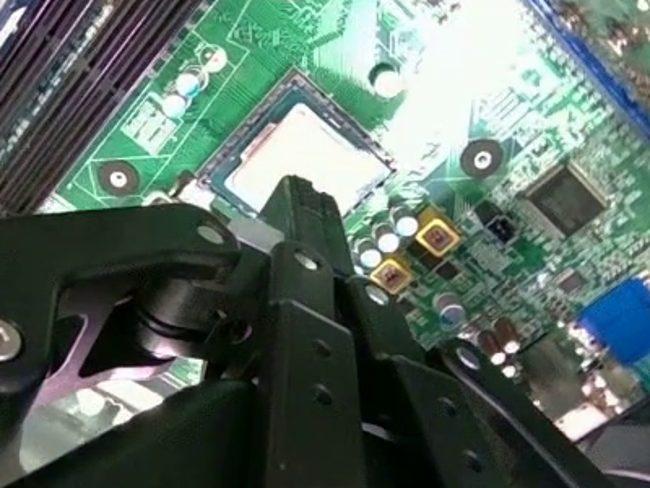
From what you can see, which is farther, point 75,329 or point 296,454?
point 75,329

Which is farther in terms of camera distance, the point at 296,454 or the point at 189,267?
the point at 189,267

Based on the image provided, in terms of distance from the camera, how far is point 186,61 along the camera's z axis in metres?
0.172

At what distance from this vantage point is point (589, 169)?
19.8cm

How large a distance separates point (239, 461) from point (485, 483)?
32 millimetres

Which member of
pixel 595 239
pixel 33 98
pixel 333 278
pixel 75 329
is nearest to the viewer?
pixel 75 329

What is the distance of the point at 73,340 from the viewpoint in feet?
0.313

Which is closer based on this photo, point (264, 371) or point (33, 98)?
point (264, 371)

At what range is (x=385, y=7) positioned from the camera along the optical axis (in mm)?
170

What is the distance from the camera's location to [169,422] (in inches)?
2.92

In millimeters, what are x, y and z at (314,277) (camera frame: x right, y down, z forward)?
(-2, 6, 116)

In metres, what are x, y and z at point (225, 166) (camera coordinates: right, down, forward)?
(-0.029, -0.022, 0.183)

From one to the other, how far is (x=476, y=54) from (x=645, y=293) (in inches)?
3.88

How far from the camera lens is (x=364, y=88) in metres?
0.180

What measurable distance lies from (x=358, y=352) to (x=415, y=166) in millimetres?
93

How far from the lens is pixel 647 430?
16.9cm

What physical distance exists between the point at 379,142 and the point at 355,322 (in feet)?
0.271

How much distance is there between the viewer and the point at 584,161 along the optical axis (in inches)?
7.75

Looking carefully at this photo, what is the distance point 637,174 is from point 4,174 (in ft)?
0.609

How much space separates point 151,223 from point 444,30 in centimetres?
10.5

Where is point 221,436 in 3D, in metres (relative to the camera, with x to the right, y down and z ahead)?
(-0.012, 0.023, 0.076)

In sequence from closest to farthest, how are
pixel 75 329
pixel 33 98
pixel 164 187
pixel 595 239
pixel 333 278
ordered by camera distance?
pixel 75 329 → pixel 333 278 → pixel 33 98 → pixel 164 187 → pixel 595 239

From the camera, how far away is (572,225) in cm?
20.4
